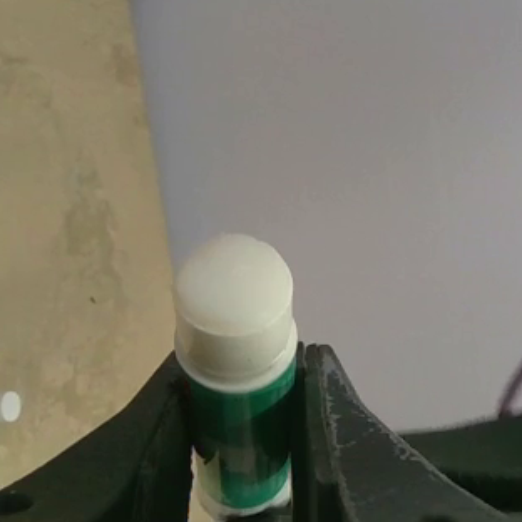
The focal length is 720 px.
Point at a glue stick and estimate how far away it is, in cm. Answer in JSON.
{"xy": [238, 335], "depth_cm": 10.4}
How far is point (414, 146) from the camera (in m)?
0.726
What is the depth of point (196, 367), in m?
0.112
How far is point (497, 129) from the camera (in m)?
0.702
